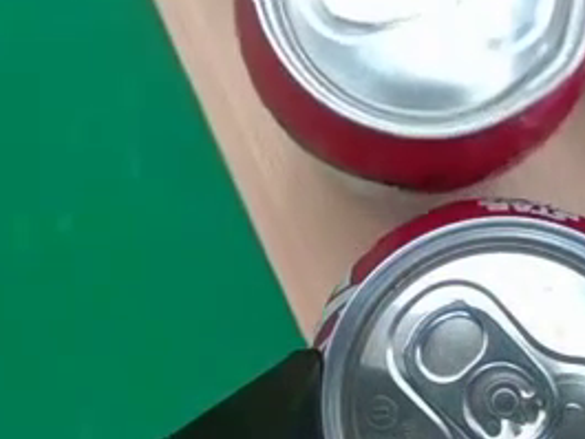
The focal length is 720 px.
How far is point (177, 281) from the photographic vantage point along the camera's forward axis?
24.1cm

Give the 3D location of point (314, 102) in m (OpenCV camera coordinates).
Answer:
(0.004, -0.017, 0.108)

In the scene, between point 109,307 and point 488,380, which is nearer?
point 488,380

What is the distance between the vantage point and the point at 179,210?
0.244 meters

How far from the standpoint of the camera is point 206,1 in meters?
0.247

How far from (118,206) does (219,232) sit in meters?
0.033

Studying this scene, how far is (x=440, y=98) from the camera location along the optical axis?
10.4cm

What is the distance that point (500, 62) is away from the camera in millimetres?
103

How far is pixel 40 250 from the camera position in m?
0.247

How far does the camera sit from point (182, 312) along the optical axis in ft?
0.785

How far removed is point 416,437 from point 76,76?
19.8 cm

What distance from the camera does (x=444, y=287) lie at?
0.314 ft

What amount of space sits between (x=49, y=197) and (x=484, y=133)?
7.04 inches

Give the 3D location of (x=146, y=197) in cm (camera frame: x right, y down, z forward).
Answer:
(-4.5, -0.7, 24.6)

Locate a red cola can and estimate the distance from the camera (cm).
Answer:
[508, 402], 9.3 cm

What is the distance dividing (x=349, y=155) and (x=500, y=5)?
0.106ft
